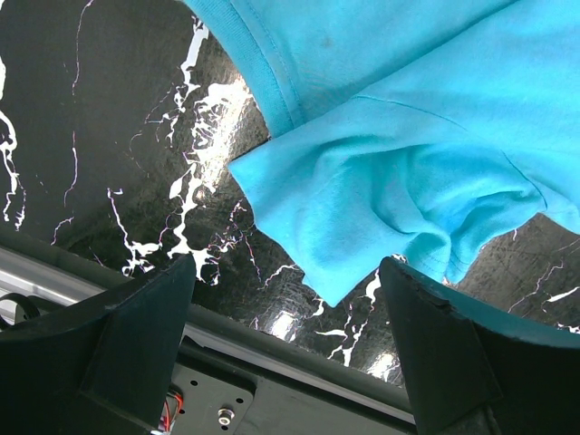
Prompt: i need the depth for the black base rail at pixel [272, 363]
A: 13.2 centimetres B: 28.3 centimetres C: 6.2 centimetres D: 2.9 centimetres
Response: B

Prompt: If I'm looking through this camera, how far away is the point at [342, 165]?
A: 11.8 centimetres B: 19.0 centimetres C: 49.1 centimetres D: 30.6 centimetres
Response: B

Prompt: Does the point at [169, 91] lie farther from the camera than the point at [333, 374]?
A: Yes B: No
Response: B

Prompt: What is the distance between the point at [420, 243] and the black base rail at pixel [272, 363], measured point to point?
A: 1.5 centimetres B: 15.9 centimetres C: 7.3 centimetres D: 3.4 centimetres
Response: B

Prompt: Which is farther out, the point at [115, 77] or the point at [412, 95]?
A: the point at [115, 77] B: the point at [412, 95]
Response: A

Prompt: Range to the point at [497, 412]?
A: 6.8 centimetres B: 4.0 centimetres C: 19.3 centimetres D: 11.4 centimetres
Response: A

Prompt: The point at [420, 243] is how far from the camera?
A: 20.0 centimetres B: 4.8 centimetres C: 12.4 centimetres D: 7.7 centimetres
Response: A

